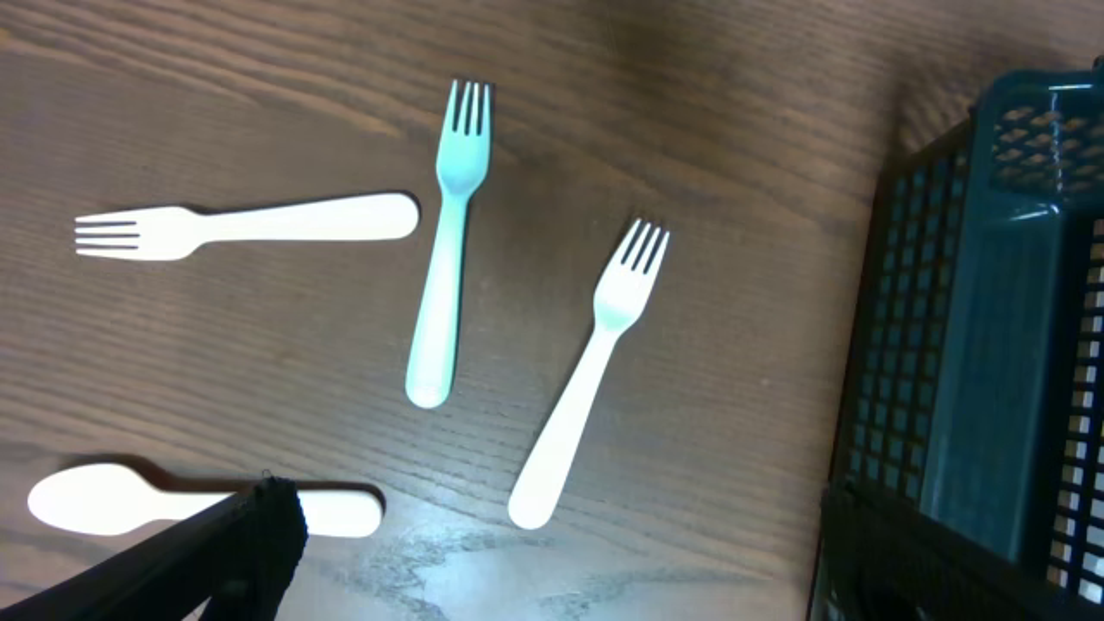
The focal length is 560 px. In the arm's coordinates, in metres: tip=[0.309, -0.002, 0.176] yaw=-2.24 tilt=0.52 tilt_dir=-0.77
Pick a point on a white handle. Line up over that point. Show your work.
White handle: at (542, 480)
Going straight down, the gripper lands at: (532, 400)
Gap right in the picture ≈ 0.006 m
Gap up in the picture ≈ -0.040 m
Picture right, in the arm's axes = (cos(yaw), sin(yaw)) = (cos(-2.24), sin(-2.24)) = (-0.620, -0.784)
Picture up, in the arm's axes = (-sin(yaw), cos(yaw)) = (0.784, -0.620)
Move = gap right · picture right + gap up · picture up = 0.006 · (-0.620, -0.784) + (-0.040) · (0.784, -0.620) = (-0.035, 0.020) m
Goal = tip + move = (0.309, -0.002) + (-0.035, 0.020) = (0.274, 0.018) m
Length of the move = √((-0.035)² + 0.020²) = 0.040 m
Lined up before the move (within 0.02 m)? 0.040 ≥ 0.02, so no
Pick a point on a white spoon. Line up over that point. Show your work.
White spoon: at (94, 499)
Going straight down, the gripper lands at: (532, 400)
Gap right in the picture ≈ -0.209 m
Gap up in the picture ≈ -0.048 m
Picture right, in the arm's axes = (cos(yaw), sin(yaw)) = (cos(-2.24), sin(-2.24)) = (-0.620, -0.784)
Picture up, in the arm's axes = (-sin(yaw), cos(yaw)) = (0.784, -0.620)
Move = gap right · picture right + gap up · picture up = -0.209 · (-0.620, -0.784) + (-0.048) · (0.784, -0.620) = (0.092, 0.194) m
Goal = tip + move = (0.309, -0.002) + (0.092, 0.194) = (0.401, 0.192) m
Length of the move = √(0.092² + 0.194²) = 0.215 m
Lined up before the move (within 0.02 m)? 0.215 ≥ 0.02, so no
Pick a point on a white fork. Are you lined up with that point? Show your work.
White fork: at (159, 233)
Going straight down, the gripper lands at: (532, 400)
Gap right in the picture ≈ -0.185 m
Gap up in the picture ≈ 0.081 m
Picture right, in the arm's axes = (cos(yaw), sin(yaw)) = (cos(-2.24), sin(-2.24)) = (-0.620, -0.784)
Picture up, in the arm's axes = (-sin(yaw), cos(yaw)) = (0.784, -0.620)
Move = gap right · picture right + gap up · picture up = -0.185 · (-0.620, -0.784) + 0.081 · (0.784, -0.620) = (0.178, 0.095) m
Goal = tip + move = (0.309, -0.002) + (0.178, 0.095) = (0.487, 0.093) m
Length of the move = √(0.178² + 0.095²) = 0.202 m
Lined up (within 0.02 m)? 0.202 ≥ 0.02, so no
